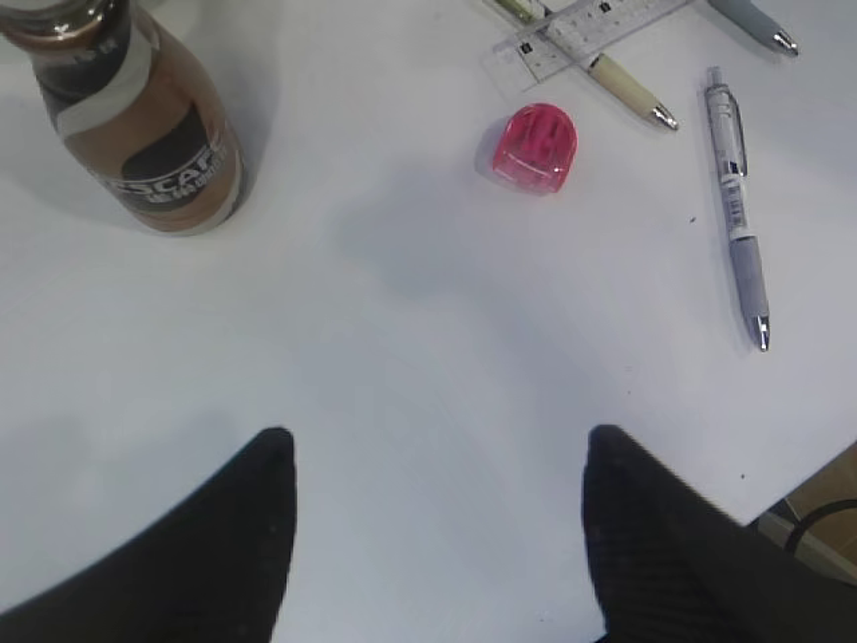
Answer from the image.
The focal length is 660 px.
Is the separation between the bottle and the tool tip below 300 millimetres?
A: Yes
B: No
A
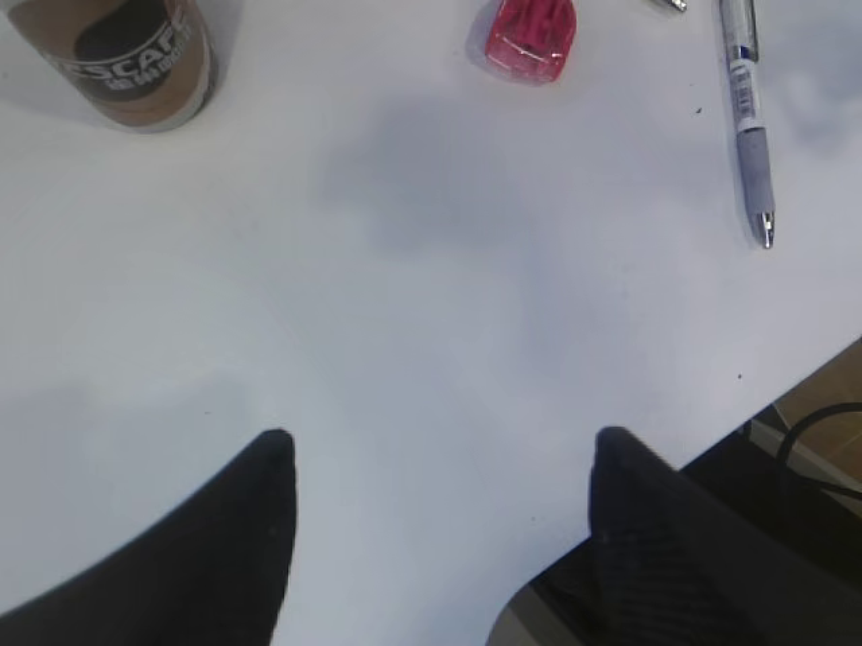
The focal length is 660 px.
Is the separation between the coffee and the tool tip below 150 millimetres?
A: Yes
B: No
B
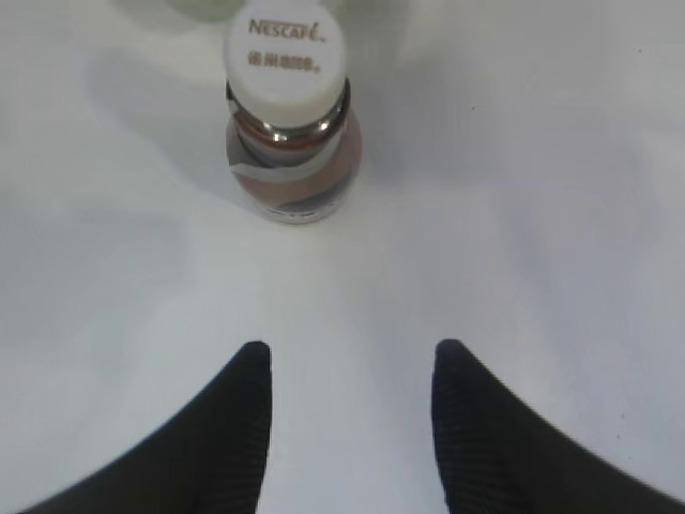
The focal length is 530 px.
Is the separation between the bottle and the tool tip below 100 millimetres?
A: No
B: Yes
B
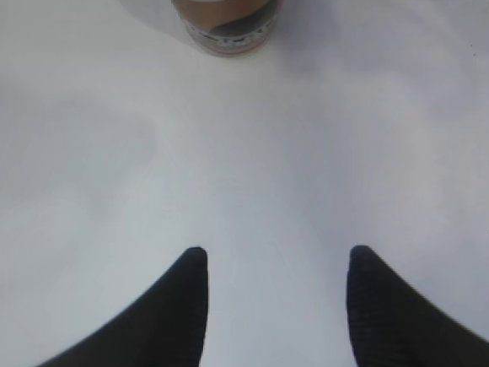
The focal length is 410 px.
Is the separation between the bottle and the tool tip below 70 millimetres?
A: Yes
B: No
B
